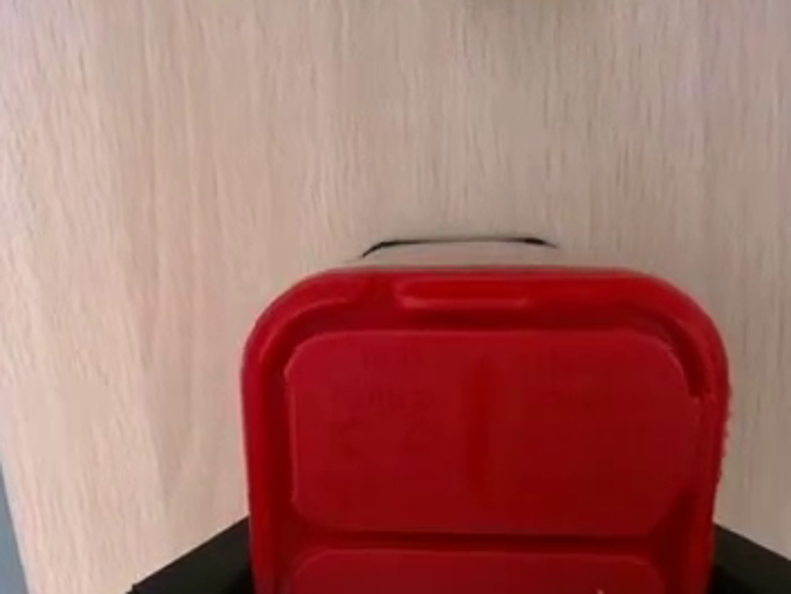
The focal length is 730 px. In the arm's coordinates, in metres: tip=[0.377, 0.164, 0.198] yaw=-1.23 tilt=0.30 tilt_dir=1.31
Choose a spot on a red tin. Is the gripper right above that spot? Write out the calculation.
Red tin: pixel (482, 507)
Going straight down, the gripper lands at: (471, 528)
Offset right in the image ≈ 0.006 m
Offset up in the image ≈ 0.015 m
Image right, in the arm's axes = (cos(yaw), sin(yaw)) = (cos(-1.23), sin(-1.23)) = (0.334, -0.942)
Image up, in the arm's axes = (-sin(yaw), cos(yaw)) = (0.942, 0.334)
Move = offset right * image right + offset up * image up = 0.006 * (0.334, -0.942) + 0.015 * (0.942, 0.334) = (0.016, -0.001) m
Target = tip + move = (0.377, 0.164) + (0.016, -0.001) = (0.393, 0.163) m
Length of the move = sqrt(0.016^2 + (-0.001)^2) = 0.016 m
Lined up (within 0.02 m)? 0.016 < 0.02, so yes
